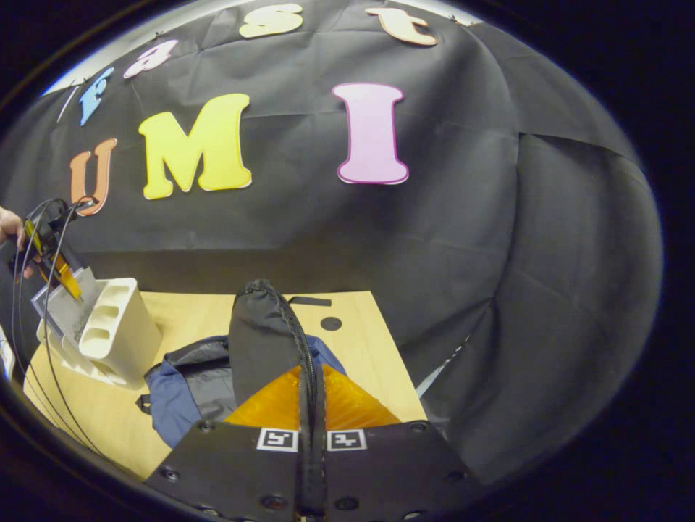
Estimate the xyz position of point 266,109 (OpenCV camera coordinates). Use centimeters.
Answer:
(-17.1, -42.6, 44.6)

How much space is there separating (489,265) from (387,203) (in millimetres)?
403

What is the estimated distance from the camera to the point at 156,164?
0.456 metres

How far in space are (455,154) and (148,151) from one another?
0.842m

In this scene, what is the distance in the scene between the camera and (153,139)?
42.1 centimetres

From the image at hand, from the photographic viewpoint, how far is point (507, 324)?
1.979 ft

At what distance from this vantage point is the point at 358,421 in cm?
7.4

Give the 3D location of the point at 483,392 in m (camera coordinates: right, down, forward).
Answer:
(0.485, 0.468, 0.585)

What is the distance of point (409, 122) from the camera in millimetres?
487

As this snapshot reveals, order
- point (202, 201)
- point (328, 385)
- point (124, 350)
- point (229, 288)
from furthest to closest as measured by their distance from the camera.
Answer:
point (229, 288)
point (202, 201)
point (124, 350)
point (328, 385)

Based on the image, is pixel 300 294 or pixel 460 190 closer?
pixel 460 190

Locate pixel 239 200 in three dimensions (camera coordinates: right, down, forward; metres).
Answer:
(-0.261, -0.179, 0.539)

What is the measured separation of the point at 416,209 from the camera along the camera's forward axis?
1.934ft

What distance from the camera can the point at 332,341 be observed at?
536 millimetres

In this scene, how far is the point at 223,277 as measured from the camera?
25.00 inches

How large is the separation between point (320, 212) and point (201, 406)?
0.554m

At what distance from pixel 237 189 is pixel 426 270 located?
57.0 cm

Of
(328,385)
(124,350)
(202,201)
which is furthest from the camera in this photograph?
(202,201)

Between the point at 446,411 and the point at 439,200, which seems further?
the point at 446,411

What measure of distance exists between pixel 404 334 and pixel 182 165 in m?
0.909

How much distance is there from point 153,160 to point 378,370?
33.47 inches

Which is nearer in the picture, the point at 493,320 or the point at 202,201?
the point at 202,201

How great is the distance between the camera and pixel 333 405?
0.283 ft
